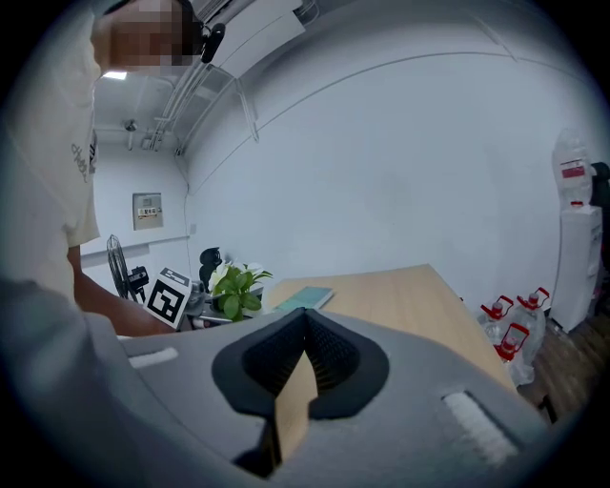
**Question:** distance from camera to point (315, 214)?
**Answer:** approximately 97.0 centimetres

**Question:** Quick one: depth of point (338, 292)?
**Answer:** approximately 66.4 centimetres

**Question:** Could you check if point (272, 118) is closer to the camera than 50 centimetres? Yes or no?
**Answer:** no

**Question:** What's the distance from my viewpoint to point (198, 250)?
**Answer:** approximately 194.9 centimetres

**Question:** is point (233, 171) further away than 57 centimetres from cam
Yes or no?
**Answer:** yes

